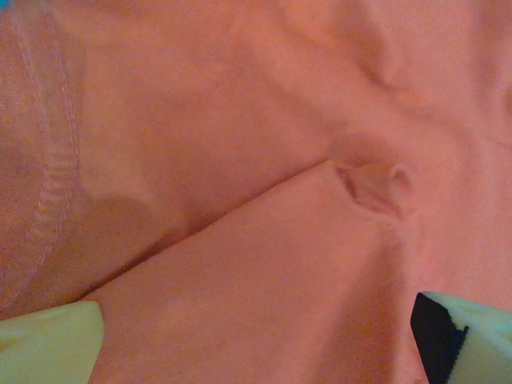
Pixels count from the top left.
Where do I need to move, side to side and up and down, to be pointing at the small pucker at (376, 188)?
5.6 cm right / 1.0 cm up
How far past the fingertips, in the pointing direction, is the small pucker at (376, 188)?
about 6.4 cm
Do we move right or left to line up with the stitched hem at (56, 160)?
left
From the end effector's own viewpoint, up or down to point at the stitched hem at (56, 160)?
up
